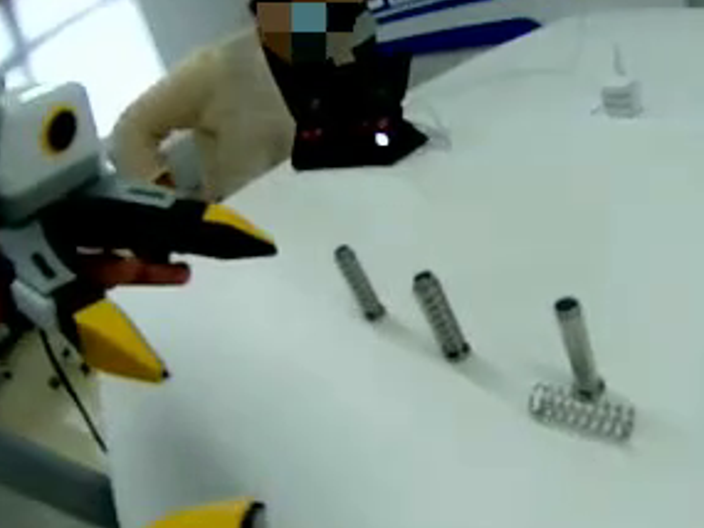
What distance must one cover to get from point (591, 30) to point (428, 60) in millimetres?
2908

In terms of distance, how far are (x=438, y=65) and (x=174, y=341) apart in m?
3.49

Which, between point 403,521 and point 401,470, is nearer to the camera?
point 403,521

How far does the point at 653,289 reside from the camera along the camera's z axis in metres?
0.26

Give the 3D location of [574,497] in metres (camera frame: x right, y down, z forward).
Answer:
(0.087, 0.099, 0.187)

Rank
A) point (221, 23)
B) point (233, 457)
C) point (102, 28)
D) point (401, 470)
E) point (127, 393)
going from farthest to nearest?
point (221, 23), point (102, 28), point (127, 393), point (233, 457), point (401, 470)

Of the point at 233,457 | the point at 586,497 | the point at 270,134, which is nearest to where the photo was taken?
the point at 586,497

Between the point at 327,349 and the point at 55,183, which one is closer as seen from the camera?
the point at 55,183

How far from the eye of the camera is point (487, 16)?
283.4cm

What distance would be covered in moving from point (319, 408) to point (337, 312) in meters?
0.10

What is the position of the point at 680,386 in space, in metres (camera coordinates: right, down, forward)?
(0.150, 0.059, 0.201)

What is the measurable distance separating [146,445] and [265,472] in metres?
0.14

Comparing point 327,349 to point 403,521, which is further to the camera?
point 327,349

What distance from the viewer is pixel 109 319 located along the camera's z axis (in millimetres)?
209

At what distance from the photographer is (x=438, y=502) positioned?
219 mm

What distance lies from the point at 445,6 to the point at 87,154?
3309 millimetres

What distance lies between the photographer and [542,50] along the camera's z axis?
0.85 metres

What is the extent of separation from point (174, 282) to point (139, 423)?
0.16 m

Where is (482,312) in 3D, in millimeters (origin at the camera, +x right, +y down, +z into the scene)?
(82, 30, 317)

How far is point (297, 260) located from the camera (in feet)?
1.67

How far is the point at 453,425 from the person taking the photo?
253 millimetres

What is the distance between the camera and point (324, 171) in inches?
28.20

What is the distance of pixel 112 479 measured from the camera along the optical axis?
0.35 m
